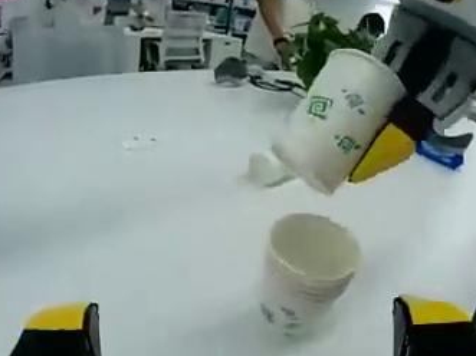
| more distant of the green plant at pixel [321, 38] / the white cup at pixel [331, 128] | the green plant |
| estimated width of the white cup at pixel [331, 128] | 50mm |
